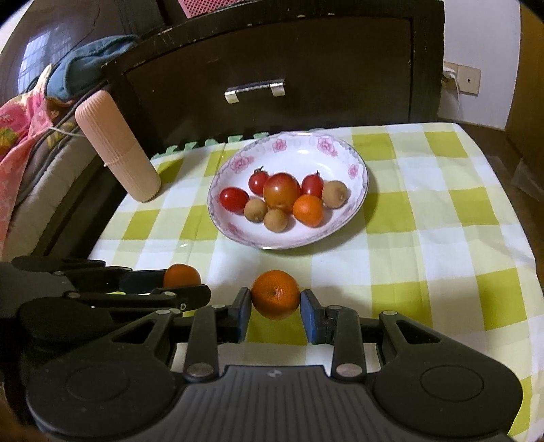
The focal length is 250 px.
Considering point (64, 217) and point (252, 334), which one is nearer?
point (252, 334)

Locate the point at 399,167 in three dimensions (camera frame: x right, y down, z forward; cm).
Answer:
(15.7, -8.7, 28.1)

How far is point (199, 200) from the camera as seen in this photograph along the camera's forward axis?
1.103ft

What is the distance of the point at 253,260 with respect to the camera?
26.3 centimetres

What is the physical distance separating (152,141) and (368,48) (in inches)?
16.38

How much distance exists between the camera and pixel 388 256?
0.227m

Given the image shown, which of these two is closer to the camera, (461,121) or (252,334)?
(252,334)

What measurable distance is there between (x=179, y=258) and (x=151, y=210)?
4.58 inches

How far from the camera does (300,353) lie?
0.651 ft

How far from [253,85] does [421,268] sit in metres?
0.317

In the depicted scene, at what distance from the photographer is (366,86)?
0.950 feet

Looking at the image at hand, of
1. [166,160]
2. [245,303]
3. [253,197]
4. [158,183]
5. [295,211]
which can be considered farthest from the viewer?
[166,160]

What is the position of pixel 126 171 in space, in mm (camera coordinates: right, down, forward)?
(-208, -93, 307)

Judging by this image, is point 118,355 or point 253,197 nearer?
point 118,355

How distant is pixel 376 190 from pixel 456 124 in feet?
0.659

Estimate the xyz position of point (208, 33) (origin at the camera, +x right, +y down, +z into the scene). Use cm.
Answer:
(-8.9, -27.9, 25.6)

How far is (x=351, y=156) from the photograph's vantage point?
27.5 centimetres

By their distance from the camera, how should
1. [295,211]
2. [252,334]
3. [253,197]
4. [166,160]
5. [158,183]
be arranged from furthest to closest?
1. [166,160]
2. [158,183]
3. [253,197]
4. [295,211]
5. [252,334]

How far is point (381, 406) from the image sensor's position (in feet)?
0.140

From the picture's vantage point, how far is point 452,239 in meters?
0.214

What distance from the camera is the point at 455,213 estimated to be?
0.742 ft

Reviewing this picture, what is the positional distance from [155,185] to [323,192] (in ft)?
0.844

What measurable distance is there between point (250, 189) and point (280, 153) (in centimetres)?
7.3
